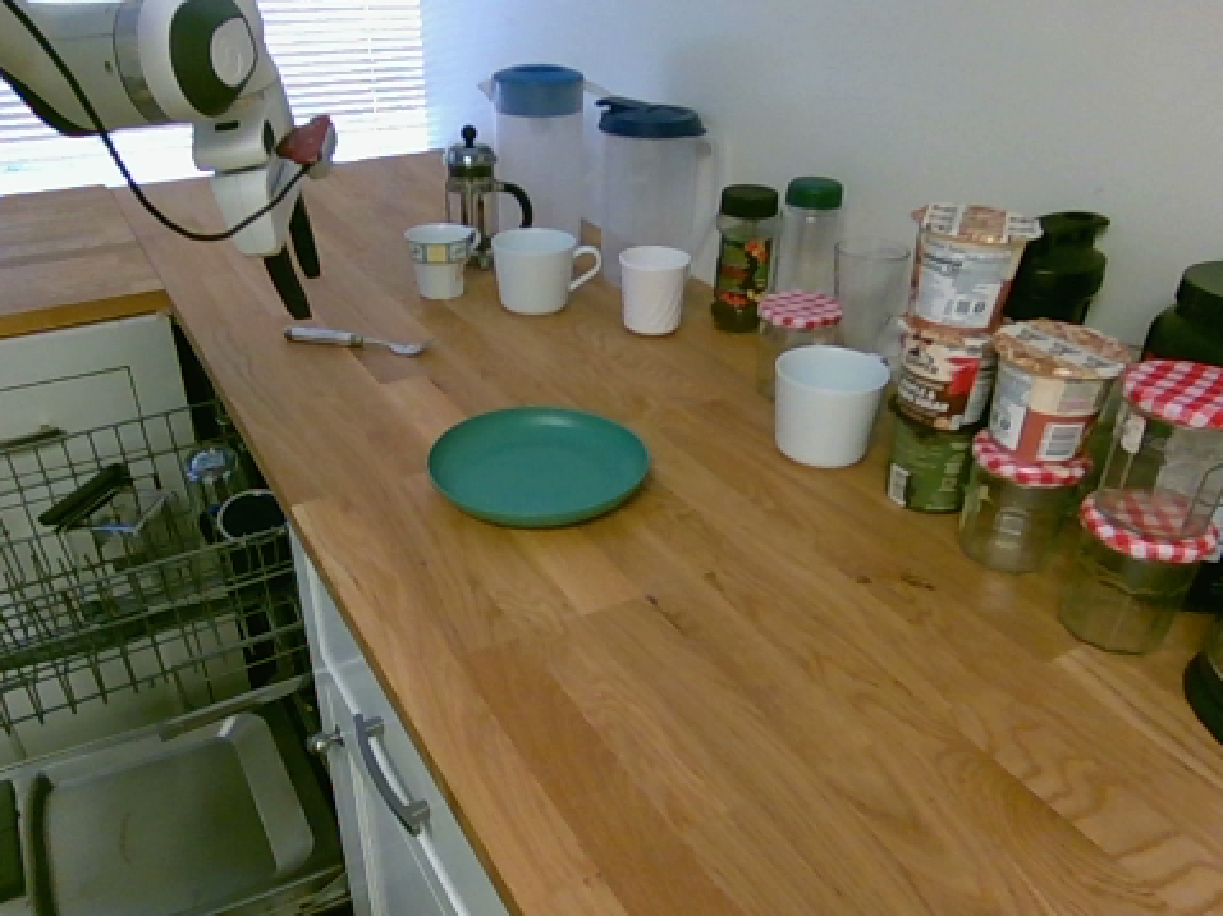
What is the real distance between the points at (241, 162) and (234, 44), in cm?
9.5
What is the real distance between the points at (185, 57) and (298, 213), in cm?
27.1
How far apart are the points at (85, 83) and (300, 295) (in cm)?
26.6
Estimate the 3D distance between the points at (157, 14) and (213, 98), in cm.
6.7
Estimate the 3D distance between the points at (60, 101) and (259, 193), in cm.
16.3
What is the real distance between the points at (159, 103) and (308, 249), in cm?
28.0
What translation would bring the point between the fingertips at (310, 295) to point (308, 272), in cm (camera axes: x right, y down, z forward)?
-0.9, -3.1, 2.5
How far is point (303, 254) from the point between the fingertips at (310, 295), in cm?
4.8
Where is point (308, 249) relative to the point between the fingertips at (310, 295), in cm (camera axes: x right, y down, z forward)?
-0.4, -5.0, 0.7
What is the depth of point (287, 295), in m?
0.977
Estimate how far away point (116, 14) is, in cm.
75.1
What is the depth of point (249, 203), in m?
0.866
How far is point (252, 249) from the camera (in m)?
0.891
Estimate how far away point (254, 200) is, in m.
0.865
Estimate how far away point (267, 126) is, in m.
0.862
